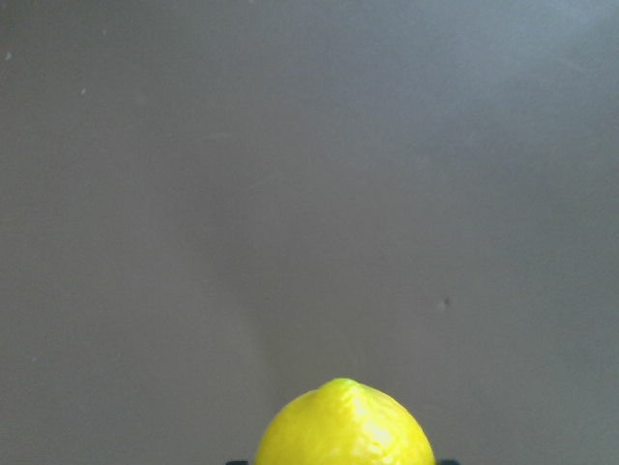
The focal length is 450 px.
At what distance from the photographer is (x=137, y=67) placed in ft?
0.67

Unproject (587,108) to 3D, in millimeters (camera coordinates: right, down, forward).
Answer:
(158, -72, 255)

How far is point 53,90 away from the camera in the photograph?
19.4cm

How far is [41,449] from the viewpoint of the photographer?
180 mm

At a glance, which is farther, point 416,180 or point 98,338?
point 416,180

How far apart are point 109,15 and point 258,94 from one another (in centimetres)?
7.4

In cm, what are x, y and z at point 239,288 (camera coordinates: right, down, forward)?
(-3.2, 2.4, 20.3)

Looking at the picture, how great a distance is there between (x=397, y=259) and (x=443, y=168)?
0.05 meters

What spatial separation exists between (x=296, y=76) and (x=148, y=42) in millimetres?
69

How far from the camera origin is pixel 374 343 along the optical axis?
8.44 inches

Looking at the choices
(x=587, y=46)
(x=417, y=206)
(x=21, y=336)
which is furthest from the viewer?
(x=587, y=46)

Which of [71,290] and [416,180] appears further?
[416,180]

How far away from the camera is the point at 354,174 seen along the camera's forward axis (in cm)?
22.1

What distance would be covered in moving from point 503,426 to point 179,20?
25.1 cm

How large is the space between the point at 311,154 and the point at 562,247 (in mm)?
145

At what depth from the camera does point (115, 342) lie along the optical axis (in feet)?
0.62

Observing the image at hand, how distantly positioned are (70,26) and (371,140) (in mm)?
147

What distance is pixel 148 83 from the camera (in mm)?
203

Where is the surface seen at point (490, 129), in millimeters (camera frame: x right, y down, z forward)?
(96, -56, 240)

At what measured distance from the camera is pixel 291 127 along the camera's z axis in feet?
0.71

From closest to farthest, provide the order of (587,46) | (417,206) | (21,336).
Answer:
(21,336)
(417,206)
(587,46)

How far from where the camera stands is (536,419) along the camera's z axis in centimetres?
22.9

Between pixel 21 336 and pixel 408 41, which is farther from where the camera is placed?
pixel 408 41
